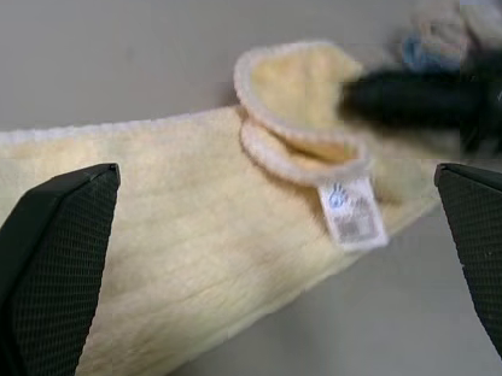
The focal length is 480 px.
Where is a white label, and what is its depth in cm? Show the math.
Position in the image: (355, 223)
Edges: (343, 183), (363, 250)
Span in pixels = sqrt((363 - 343)^2 + (250 - 183)^2) = 70 px
Actual span: about 3.3 cm
Distance from the camera = focal length * actual span / span in pixels = 480 * 3.3 / 70 = 22.6 cm
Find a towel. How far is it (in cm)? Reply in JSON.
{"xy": [219, 241], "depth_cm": 20.3}
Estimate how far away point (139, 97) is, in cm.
26.4
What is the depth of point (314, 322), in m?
0.193
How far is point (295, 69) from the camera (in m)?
0.306
